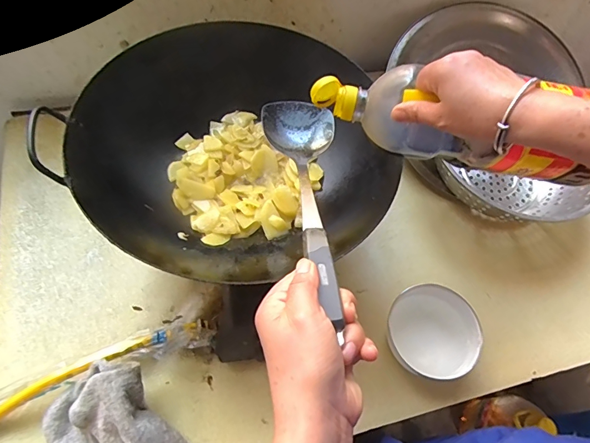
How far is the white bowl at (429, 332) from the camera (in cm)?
64.0
